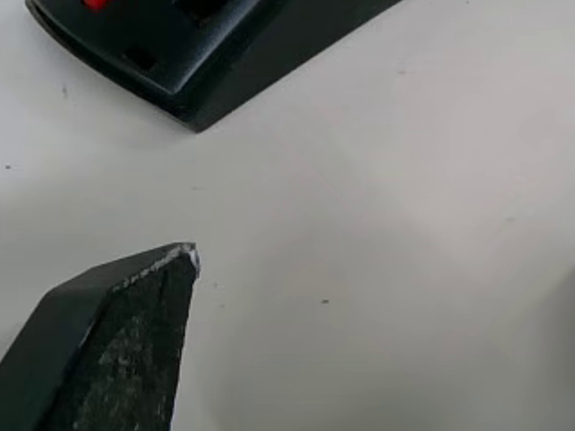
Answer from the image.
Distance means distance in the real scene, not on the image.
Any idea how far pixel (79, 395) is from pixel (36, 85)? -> 0.10 m.
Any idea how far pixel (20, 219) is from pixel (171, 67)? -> 0.04 m.
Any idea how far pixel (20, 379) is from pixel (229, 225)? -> 0.06 m.
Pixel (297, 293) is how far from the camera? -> 0.11 m.
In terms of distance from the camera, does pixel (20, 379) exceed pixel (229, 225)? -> Nope.
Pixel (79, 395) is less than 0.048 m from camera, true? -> Nope.
